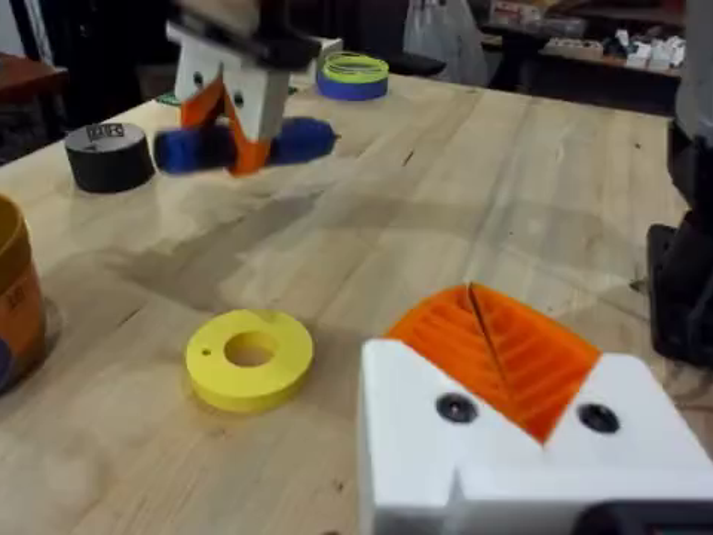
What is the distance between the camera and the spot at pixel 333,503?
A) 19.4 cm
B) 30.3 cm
B
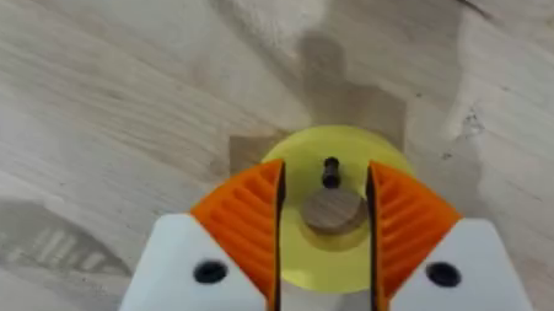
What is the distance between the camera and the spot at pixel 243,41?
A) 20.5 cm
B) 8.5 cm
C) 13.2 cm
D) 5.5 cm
A
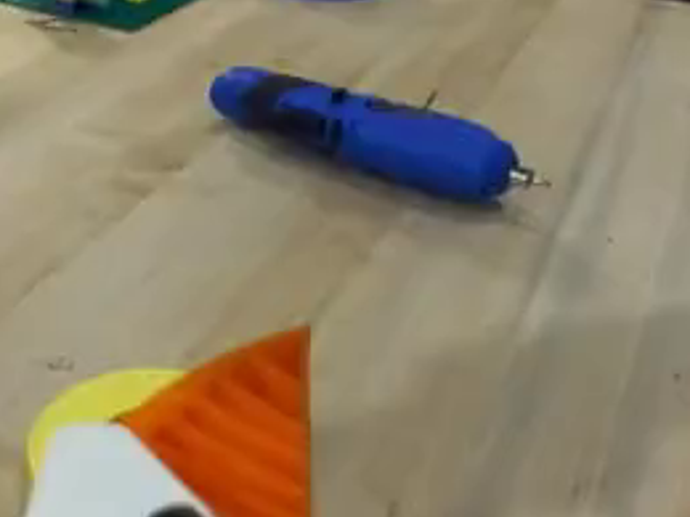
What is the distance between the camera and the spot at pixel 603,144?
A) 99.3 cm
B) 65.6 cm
B
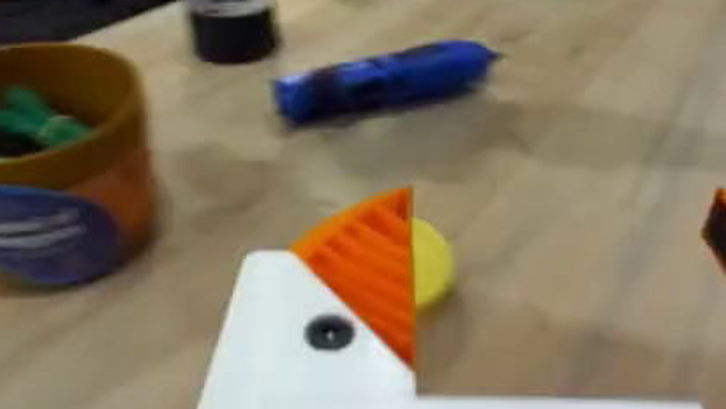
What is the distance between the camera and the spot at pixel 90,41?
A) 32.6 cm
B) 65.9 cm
B
